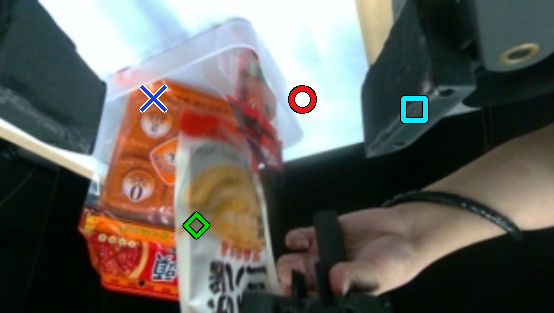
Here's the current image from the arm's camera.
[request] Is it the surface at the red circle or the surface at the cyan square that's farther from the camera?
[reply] the surface at the red circle
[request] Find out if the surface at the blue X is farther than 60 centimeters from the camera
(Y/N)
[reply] N
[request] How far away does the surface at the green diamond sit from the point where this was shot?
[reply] 18.4 centimeters
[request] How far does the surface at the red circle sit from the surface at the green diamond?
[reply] 33.6 centimeters
